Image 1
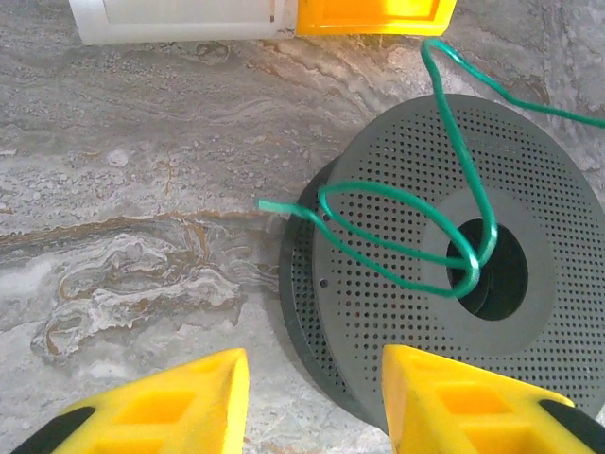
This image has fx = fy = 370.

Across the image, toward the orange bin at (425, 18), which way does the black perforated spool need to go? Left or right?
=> left
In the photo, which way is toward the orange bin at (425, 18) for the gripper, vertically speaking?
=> up
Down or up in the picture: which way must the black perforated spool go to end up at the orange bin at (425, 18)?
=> up
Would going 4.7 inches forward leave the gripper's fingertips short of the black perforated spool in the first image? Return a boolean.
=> false
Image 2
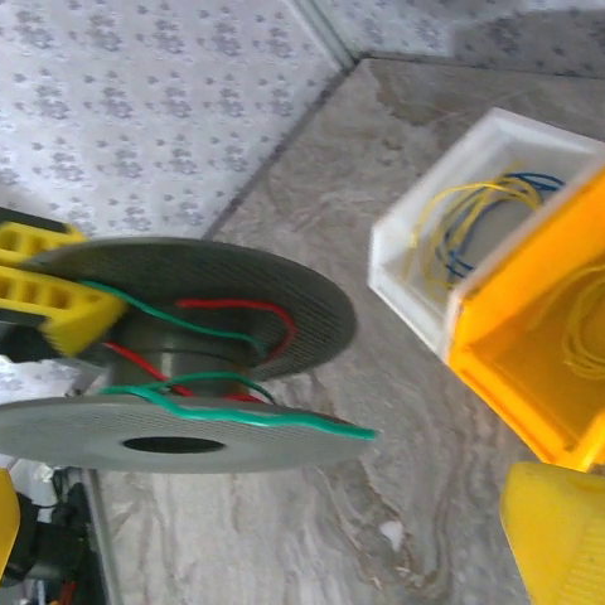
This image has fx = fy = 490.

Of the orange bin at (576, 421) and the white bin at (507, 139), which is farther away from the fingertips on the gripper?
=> the white bin
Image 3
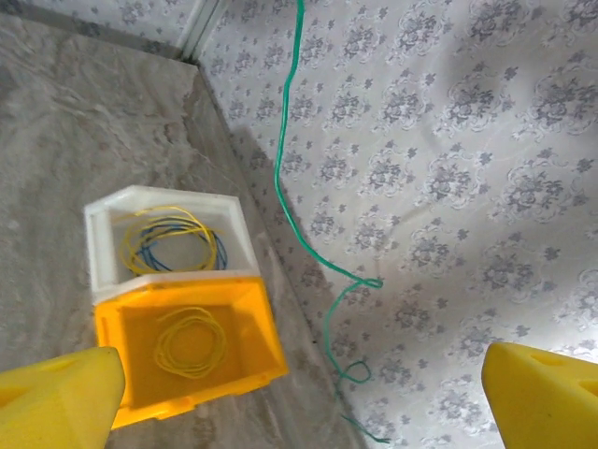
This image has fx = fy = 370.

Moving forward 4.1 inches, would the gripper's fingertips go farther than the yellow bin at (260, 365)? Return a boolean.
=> false
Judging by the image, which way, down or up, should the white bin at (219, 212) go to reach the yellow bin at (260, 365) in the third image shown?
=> down
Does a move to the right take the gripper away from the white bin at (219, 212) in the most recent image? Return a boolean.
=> true
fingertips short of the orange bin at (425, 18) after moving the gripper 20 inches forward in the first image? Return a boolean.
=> false
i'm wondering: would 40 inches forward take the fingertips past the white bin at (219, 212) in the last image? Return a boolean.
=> true
